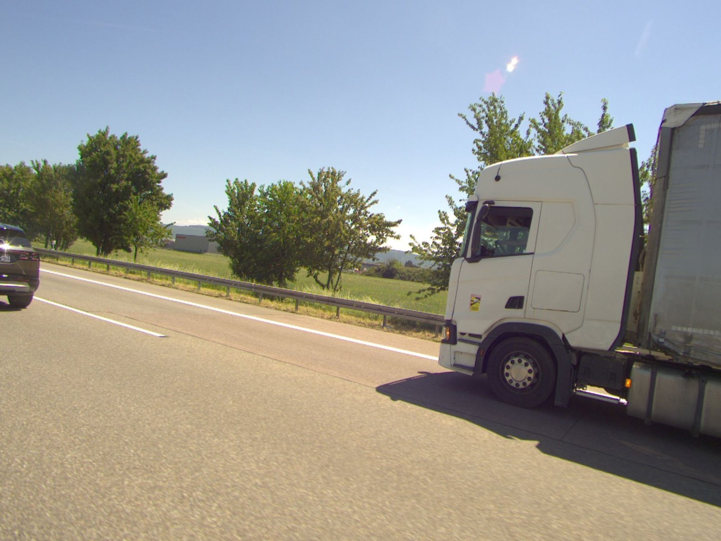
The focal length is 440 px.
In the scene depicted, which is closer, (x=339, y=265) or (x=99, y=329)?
(x=99, y=329)

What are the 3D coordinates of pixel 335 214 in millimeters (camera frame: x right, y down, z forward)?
(-1221, -2669, 22305)

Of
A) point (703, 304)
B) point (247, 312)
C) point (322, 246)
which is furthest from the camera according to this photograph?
point (322, 246)

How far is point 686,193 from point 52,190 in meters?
46.8

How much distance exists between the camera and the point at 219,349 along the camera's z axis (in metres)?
7.88

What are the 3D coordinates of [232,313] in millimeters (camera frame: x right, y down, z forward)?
(-3962, 1302, 14120)

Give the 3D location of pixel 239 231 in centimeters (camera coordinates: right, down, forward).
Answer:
(-704, -215, 2666)

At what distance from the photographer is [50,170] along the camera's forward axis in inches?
1645

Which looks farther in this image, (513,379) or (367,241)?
(367,241)

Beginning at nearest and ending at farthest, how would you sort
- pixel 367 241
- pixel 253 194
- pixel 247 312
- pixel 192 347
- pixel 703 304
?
1. pixel 703 304
2. pixel 192 347
3. pixel 247 312
4. pixel 367 241
5. pixel 253 194

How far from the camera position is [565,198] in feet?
20.1

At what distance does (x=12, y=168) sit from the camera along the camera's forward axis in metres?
46.6

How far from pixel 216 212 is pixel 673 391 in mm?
25484

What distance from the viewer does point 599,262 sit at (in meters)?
5.76

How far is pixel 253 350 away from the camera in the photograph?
26.7ft

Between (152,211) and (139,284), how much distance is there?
50.5ft

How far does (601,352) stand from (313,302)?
11.8 metres

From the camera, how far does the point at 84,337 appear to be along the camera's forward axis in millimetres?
7408

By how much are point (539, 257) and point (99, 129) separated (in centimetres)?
3943

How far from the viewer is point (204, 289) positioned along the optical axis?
2179cm

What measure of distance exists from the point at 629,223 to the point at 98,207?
120 feet

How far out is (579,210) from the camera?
19.6 feet

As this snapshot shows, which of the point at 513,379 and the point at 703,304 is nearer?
the point at 703,304
